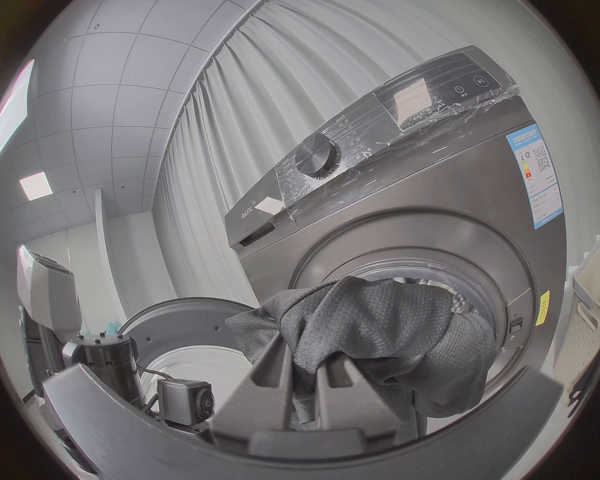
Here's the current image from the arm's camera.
Q1. Which is nearer in depth, the spot at (375, 210) or the spot at (201, 267)?
A1. the spot at (375, 210)

Q2. Camera-to-spot at (331, 240) range in mm?
A2. 241 mm

Q3. Let me know the depth of the spot at (351, 260). I need it in mm.
A3. 234 mm

Q4. If I'm looking through this camera, how far away is the spot at (254, 215) in mm?
A4. 307 mm

Q5. Tell me the distance between the camera and the spot at (256, 104). I need it in mm.
A5. 854 mm

